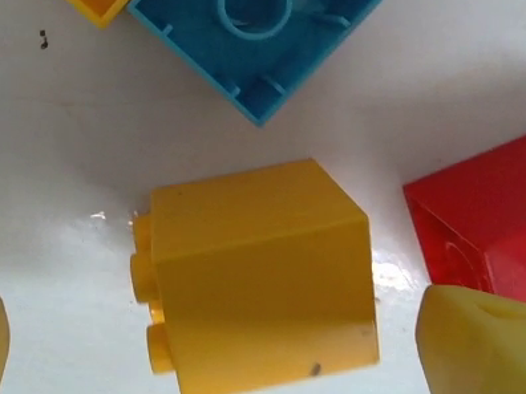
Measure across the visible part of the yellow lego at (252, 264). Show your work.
Physical size ~ 4.3 cm
Endpoints: (235, 174), (276, 385)
Size in the image = sqrt((276 - 235)**2 + (385 - 174)**2) = 215 px
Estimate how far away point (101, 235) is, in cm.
12.0
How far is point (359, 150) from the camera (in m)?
0.12
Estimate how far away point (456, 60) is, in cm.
11.8
